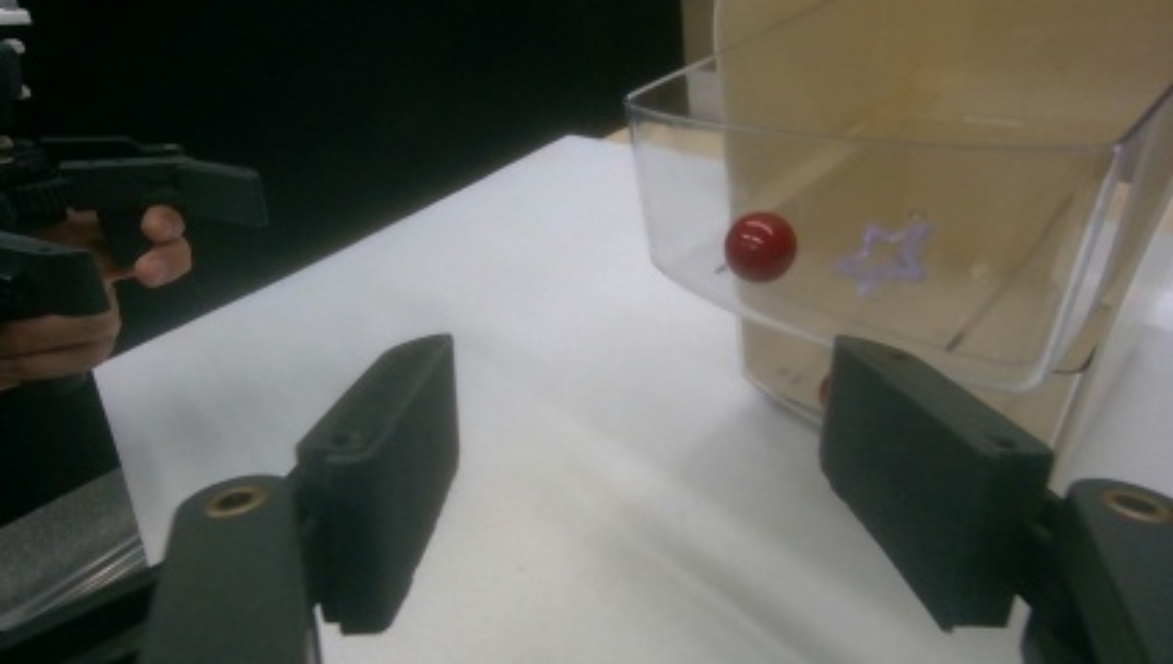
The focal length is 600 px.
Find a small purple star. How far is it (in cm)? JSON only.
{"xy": [878, 269], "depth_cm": 13.7}
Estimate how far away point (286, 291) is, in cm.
49.9
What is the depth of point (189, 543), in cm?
5.6
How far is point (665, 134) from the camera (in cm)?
16.6
